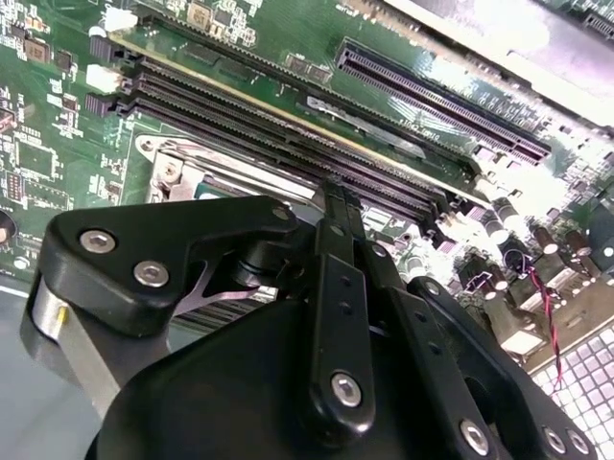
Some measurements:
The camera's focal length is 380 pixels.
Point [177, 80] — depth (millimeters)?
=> Its depth is about 144 millimeters.
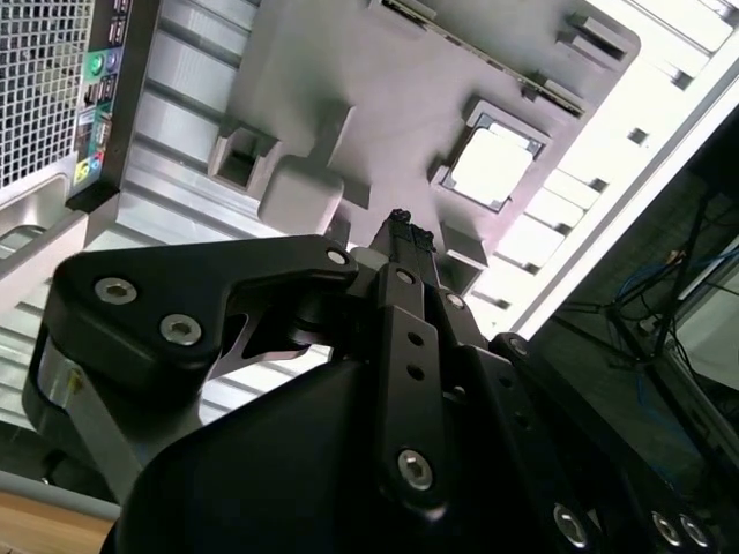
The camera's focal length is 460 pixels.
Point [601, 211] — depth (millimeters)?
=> Its depth is about 339 millimeters.
